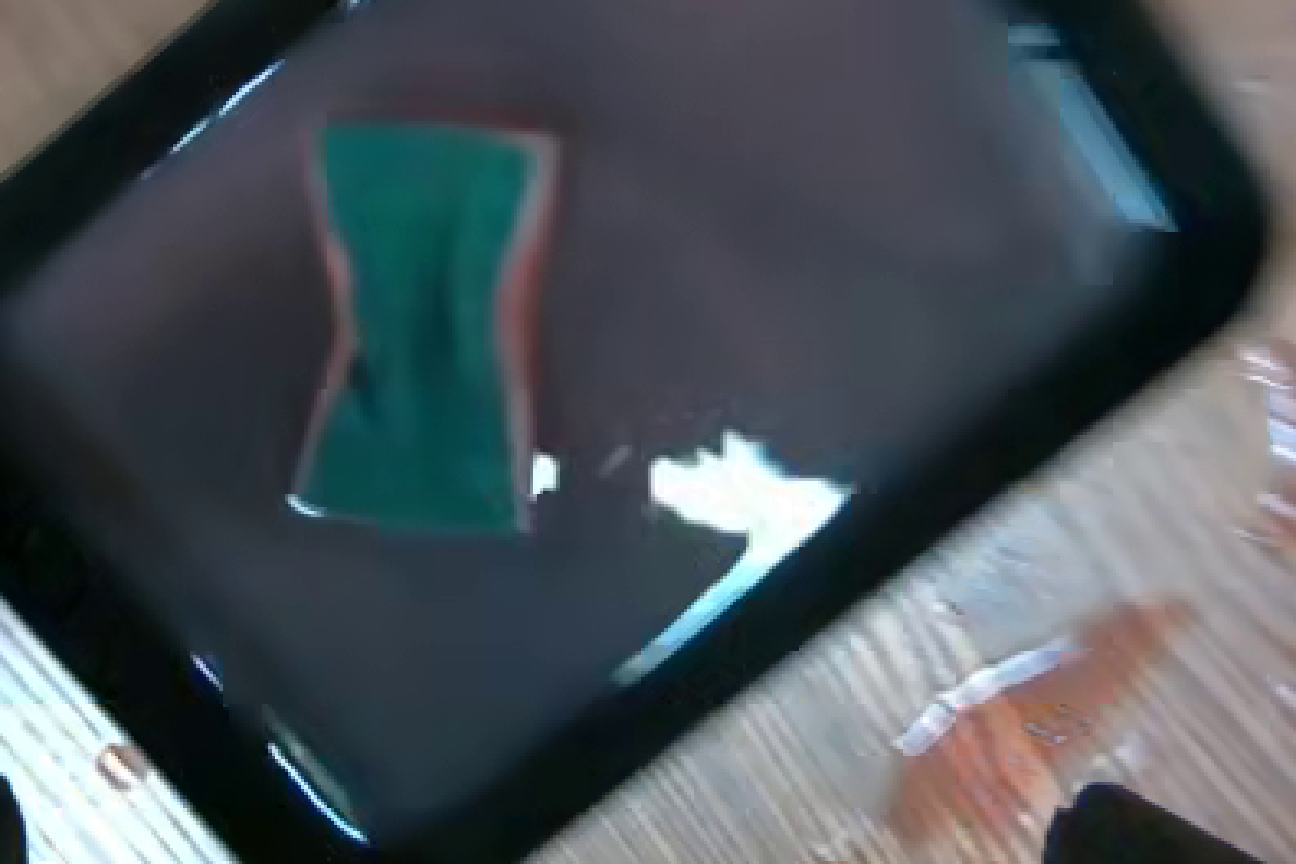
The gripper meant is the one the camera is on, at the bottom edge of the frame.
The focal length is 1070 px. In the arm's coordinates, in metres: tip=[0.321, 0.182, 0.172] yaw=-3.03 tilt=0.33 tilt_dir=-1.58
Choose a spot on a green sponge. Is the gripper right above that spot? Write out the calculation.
Green sponge: pixel (430, 325)
Where the gripper would land: (506, 519)
Gap right in the image ≈ -0.017 m
Gap up in the image ≈ 0.045 m
Image right, in the arm's axes = (cos(yaw), sin(yaw)) = (cos(-3.03), sin(-3.03)) = (-0.994, -0.111)
Image up, in the arm's axes = (-sin(yaw), cos(yaw)) = (0.111, -0.994)
Move = gap right × image right + gap up × image up = -0.017 × (-0.994, -0.111) + 0.045 × (0.111, -0.994) = (0.022, -0.043) m
Goal = tip + move = (0.321, 0.182) + (0.022, -0.043) = (0.343, 0.139) m
Length of the move = √(0.022² + (-0.043)²) = 0.048 m
Lined up (within 0.02 m)? 0.048 ≥ 0.02, so no
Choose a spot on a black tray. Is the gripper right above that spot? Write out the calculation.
Black tray: pixel (865, 194)
Where the gripper would land: (506, 519)
Gap right in the image ≈ 0.086 m
Gap up in the image ≈ 0.078 m
Image right, in the arm's axes = (cos(yaw), sin(yaw)) = (cos(-3.03), sin(-3.03)) = (-0.994, -0.111)
Image up, in the arm's axes = (-sin(yaw), cos(yaw)) = (0.111, -0.994)
Move = gap right × image right + gap up × image up = 0.086 × (-0.994, -0.111) + 0.078 × (0.111, -0.994) = (-0.077, -0.087) m
Goal = tip + move = (0.321, 0.182) + (-0.077, -0.087) = (0.244, 0.095) m
Length of the move = √((-0.077)² + (-0.087)²) = 0.116 m
Lined up (within 0.02 m)? 0.116 ≥ 0.02, so no
